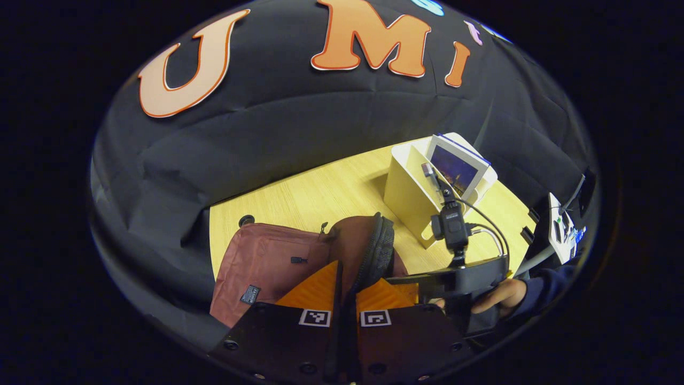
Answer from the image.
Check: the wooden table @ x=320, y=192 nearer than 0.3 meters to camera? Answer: No.
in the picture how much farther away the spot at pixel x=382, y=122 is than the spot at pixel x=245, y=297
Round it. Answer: How much farther the spot at pixel x=382, y=122 is than the spot at pixel x=245, y=297 from the camera: 0.27 meters.
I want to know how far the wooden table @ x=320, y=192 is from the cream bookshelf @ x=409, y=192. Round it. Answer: The segment joining the wooden table @ x=320, y=192 and the cream bookshelf @ x=409, y=192 has a length of 0.29 meters.
